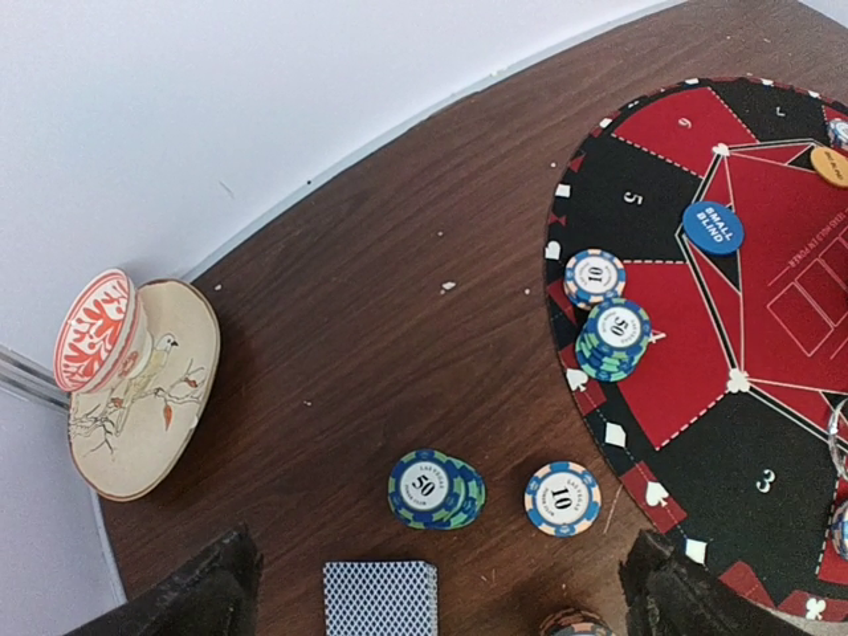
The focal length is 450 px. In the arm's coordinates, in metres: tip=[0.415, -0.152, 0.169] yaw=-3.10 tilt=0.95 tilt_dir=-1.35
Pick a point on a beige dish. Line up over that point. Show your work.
Beige dish: pixel (130, 429)
Spot straight below the gripper: (506, 556)
Error right in the image: about -0.308 m
Error up in the image: about 0.078 m
Image right, in the arm's axes = (cos(yaw), sin(yaw)) = (cos(-3.10), sin(-3.10)) = (-0.999, -0.042)
Image up, in the arm's axes = (-sin(yaw), cos(yaw)) = (0.042, -0.999)
Move = error right * image right + error up * image up = -0.308 * (-0.999, -0.042) + 0.078 * (0.042, -0.999) = (0.311, -0.065) m
Goal = tip + move = (0.415, -0.152) + (0.311, -0.065) = (0.726, -0.217) m
Distance to move = sqrt(0.311^2 + (-0.065)^2) = 0.318 m
Lined up already (within 0.02 m)? 0.318 >= 0.02, so no
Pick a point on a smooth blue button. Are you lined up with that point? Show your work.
Smooth blue button: pixel (713, 228)
Spot straight below the gripper: (506, 556)
Error right in the image: about 0.167 m
Error up in the image: about 0.200 m
Image right, in the arm's axes = (cos(yaw), sin(yaw)) = (cos(-3.10), sin(-3.10)) = (-0.999, -0.042)
Image up, in the arm's axes = (-sin(yaw), cos(yaw)) = (0.042, -0.999)
Move = error right * image right + error up * image up = 0.167 * (-0.999, -0.042) + 0.200 * (0.042, -0.999) = (-0.158, -0.207) m
Goal = tip + move = (0.415, -0.152) + (-0.158, -0.207) = (0.257, -0.359) m
Distance to move = sqrt((-0.158)^2 + (-0.207)^2) = 0.260 m
Lined up (within 0.02 m)? 0.260 >= 0.02, so no
